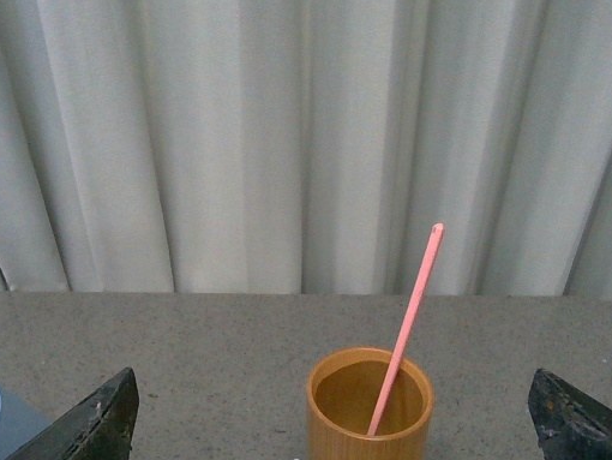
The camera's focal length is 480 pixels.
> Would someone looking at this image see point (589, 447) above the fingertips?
no
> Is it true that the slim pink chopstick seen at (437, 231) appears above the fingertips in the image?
yes
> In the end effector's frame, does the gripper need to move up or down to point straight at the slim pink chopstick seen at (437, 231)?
down
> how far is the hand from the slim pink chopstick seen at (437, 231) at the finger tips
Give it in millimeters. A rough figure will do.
198 mm
